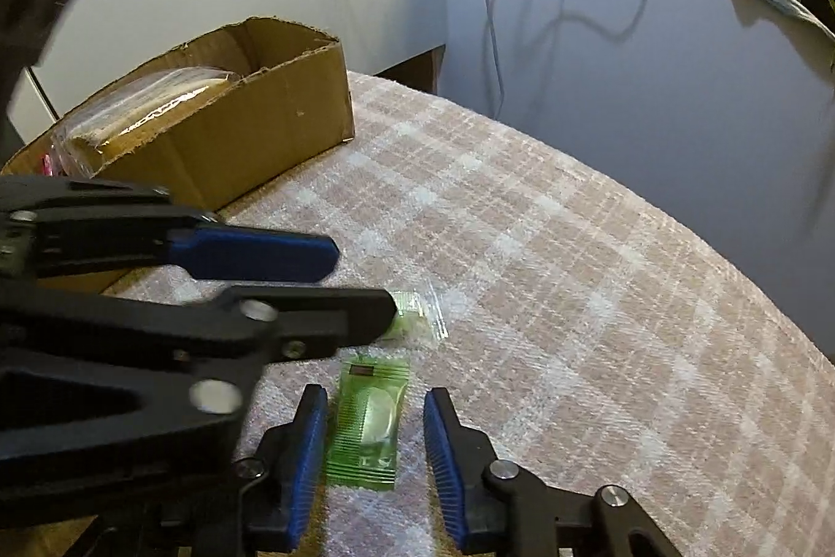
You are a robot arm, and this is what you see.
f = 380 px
The green packet located at 373,384 has a width of 21 millimeters.
Depth comparison of the green packet located at 373,384 and the cardboard box: the farther is the cardboard box.
